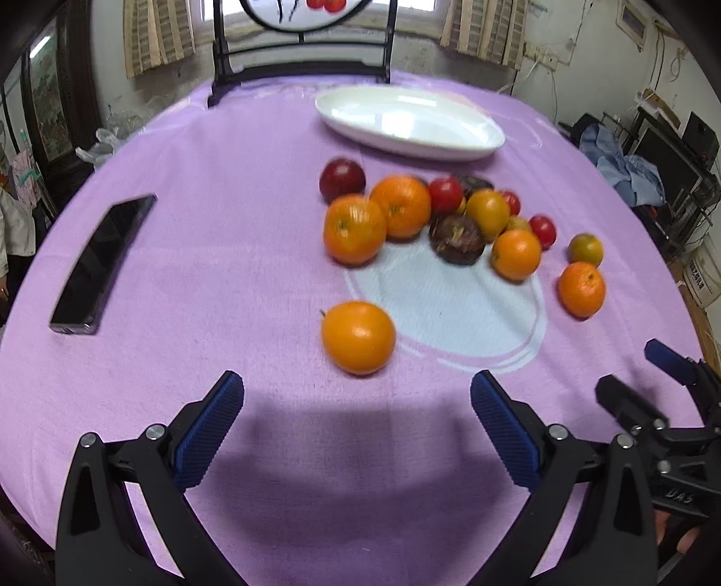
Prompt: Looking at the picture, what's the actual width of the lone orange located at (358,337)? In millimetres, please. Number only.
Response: 33

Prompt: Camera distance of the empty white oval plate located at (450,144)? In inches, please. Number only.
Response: 8.6

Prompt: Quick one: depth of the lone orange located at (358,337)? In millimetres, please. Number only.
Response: 116

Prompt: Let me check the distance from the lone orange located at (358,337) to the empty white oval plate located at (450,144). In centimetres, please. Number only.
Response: 20.9

